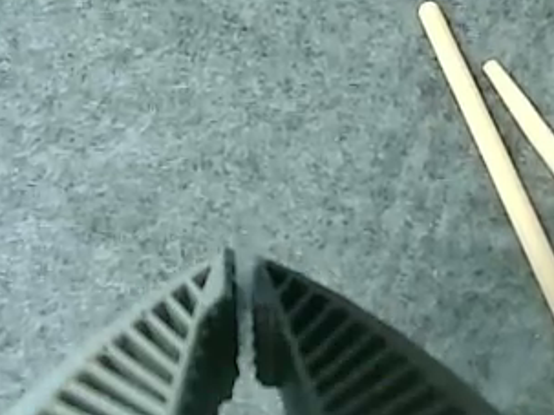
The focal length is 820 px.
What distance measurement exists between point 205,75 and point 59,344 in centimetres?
7.6

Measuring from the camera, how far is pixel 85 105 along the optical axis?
0.724 ft

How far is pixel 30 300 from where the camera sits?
208 millimetres

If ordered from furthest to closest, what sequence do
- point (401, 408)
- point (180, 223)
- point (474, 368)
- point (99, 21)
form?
1. point (99, 21)
2. point (180, 223)
3. point (474, 368)
4. point (401, 408)

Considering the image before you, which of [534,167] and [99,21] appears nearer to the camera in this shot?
[534,167]

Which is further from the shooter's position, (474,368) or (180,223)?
(180,223)

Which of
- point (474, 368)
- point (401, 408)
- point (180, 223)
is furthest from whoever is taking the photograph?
point (180, 223)

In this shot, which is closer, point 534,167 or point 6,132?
point 534,167

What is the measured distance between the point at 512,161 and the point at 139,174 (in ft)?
0.305

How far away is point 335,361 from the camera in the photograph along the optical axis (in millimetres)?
108

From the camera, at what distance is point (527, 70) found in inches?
7.90

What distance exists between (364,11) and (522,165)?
0.057 metres

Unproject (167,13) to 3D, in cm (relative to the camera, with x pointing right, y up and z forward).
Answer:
(-3.0, 5.3, 22.3)

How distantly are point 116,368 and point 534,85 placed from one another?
0.440ft

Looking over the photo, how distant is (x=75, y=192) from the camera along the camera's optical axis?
0.214m

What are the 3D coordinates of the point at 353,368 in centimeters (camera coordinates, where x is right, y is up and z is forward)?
(1.0, -2.0, 10.7)

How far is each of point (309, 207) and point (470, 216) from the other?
3.9 cm

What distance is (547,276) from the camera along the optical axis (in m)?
0.184

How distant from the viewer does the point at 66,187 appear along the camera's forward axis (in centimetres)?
21.5

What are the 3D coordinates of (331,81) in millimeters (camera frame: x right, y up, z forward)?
(14, 32, 209)

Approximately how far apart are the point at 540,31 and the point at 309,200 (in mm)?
72

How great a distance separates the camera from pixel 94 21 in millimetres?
227

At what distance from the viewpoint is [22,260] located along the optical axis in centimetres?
21.2
